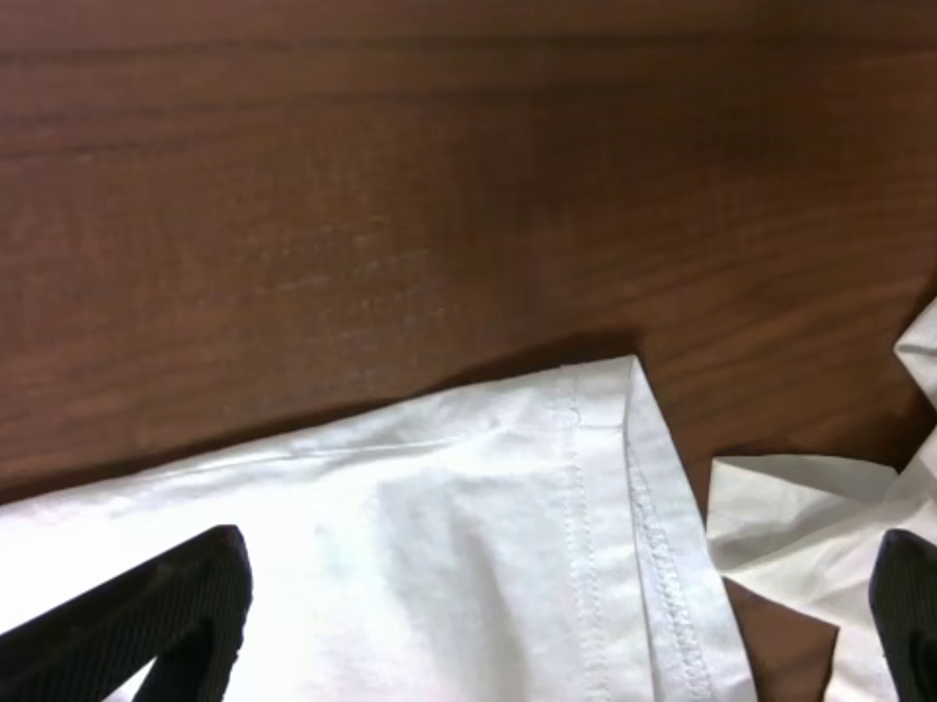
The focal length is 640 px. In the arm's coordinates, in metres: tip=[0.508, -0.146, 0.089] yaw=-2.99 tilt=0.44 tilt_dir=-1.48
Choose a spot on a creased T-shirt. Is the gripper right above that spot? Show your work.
Creased T-shirt: pixel (471, 525)
Where the gripper would land: (550, 469)
Gap right in the image ≈ -0.024 m
Gap up in the image ≈ -0.017 m
Image right, in the arm's axes = (cos(yaw), sin(yaw)) = (cos(-2.99), sin(-2.99)) = (-0.989, -0.151)
Image up, in the arm's axes = (-sin(yaw), cos(yaw)) = (0.151, -0.989)
Move = gap right · image right + gap up · image up = -0.024 · (-0.989, -0.151) + (-0.017) · (0.151, -0.989) = (0.021, 0.020) m
Goal = tip + move = (0.508, -0.146) + (0.021, 0.020) = (0.529, -0.126) m
Length of the move = √(0.021² + 0.020²) = 0.029 m
Lined up (within 0.02 m)? 0.029 ≥ 0.02, so no
